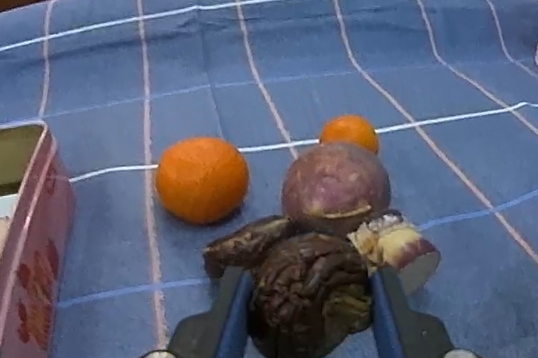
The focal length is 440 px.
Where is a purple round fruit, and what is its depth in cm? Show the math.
Position in the image: (335, 187)
Opposite edges: (284, 181), (391, 195)
Apparent span = √((391 − 284)² + (195 − 181)²) = 108 px
Actual span ≈ 4.7 cm
Depth = focal length × actual span / apparent span = 440 × 4.7 / 108 = 19.1 cm
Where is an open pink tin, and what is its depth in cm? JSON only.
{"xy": [31, 251], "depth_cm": 15.0}
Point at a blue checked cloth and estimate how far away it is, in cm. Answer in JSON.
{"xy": [466, 78], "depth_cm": 36.4}
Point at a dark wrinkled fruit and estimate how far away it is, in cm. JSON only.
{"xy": [304, 298], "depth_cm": 10.2}
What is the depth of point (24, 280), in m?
0.14
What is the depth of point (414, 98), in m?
0.33
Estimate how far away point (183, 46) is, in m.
0.35
